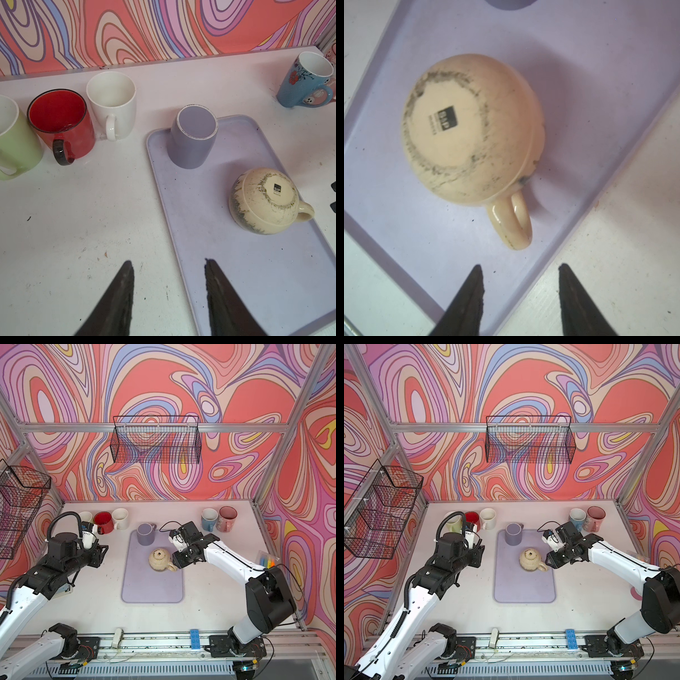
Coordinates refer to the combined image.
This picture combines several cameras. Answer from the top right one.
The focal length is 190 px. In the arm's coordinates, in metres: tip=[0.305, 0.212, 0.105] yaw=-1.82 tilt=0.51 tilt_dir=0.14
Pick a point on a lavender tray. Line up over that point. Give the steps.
Lavender tray: at (623, 58)
Going straight down, the gripper lands at: (526, 242)
Gap right in the picture: about 0.078 m
Gap up in the picture: about 0.139 m
Picture right, in the arm's axes = (cos(yaw), sin(yaw)) = (cos(-1.82), sin(-1.82)) = (-0.247, -0.969)
Picture up, in the arm's axes = (-sin(yaw), cos(yaw)) = (0.969, -0.247)
Move = gap right * picture right + gap up * picture up = 0.078 * (-0.247, -0.969) + 0.139 * (0.969, -0.247) = (0.115, -0.110) m
New position = tip + move = (0.305, 0.212) + (0.115, -0.110) = (0.420, 0.102) m
Length of the move = sqrt(0.115^2 + (-0.110)^2) = 0.159 m
Lined up already (within 0.02 m)? 0.159 >= 0.02, so no
